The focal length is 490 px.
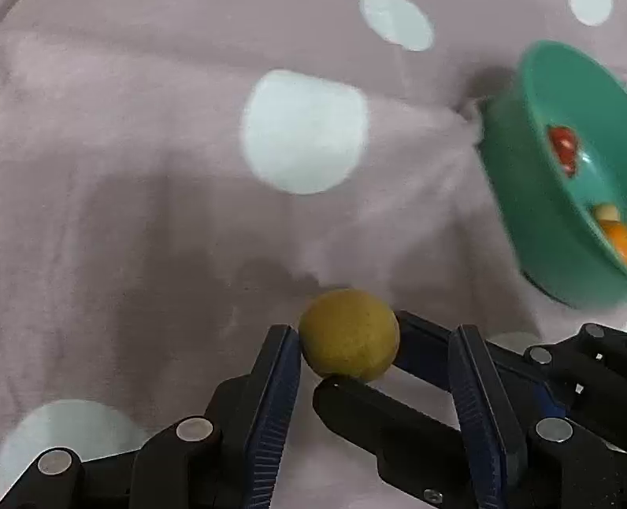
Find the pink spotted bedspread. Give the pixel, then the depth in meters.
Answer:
[68,164], 0.183 meters

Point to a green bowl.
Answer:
(548, 219)

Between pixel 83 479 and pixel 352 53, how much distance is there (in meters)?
0.297

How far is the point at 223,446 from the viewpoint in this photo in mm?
80

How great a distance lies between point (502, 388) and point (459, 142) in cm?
20.4

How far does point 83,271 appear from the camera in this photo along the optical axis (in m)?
0.177

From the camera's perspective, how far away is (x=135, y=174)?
197mm

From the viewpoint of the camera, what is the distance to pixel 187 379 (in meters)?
0.181

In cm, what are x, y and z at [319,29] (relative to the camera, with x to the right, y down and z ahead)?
(0.1, -14.9, 29.9)

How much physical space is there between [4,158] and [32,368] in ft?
0.272

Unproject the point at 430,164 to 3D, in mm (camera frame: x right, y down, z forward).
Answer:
(63, -49, 255)

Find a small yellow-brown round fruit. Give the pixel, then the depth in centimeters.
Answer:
(349, 333), 11.7 centimeters

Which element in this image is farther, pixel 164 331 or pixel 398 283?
pixel 398 283

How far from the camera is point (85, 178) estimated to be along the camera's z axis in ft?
0.610

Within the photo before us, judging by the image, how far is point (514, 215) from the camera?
0.263 meters

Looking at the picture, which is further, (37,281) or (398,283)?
(398,283)

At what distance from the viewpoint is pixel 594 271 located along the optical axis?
24.0cm

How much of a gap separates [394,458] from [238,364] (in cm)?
10.2

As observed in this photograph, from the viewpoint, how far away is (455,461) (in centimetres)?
9.5

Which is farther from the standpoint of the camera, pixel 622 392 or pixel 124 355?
pixel 124 355
